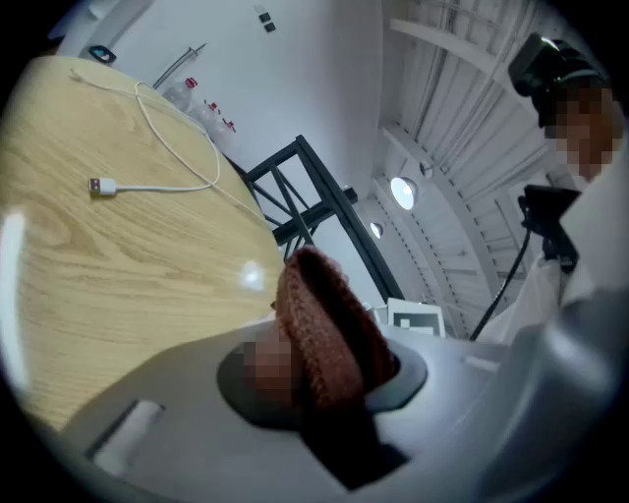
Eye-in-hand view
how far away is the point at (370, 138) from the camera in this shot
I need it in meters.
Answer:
2.427 meters
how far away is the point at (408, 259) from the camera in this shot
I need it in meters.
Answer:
3.945 meters
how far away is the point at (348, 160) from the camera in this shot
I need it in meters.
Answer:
2.846 meters
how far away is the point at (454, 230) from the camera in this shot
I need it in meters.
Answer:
2.262 meters
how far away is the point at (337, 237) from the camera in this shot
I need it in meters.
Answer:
3.787 meters
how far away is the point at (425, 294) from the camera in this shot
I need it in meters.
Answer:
3.792 meters
